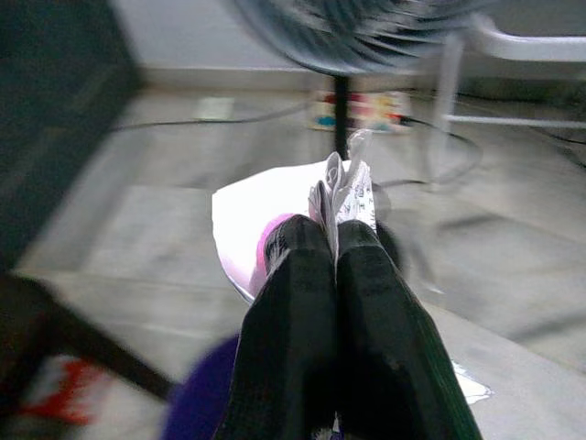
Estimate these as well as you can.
How far is it from the spot at pixel [118, 321] over to the spot at pixel [518, 180]? Give it in cm. Round it. Answer: From the spot at pixel [118, 321] to the spot at pixel [518, 180] it is 100 cm.
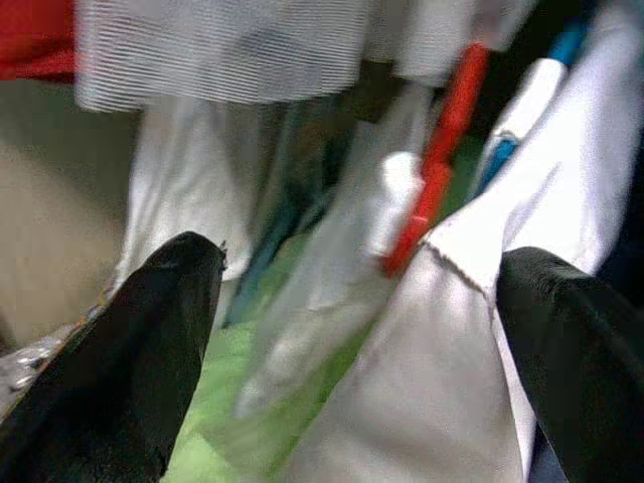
How far is it from the spot at pixel [559, 119] over to the spot at pixel [443, 449]? Give it in cm. Round it. Answer: From the spot at pixel [559, 119] to the spot at pixel [443, 449] it is 11 cm.
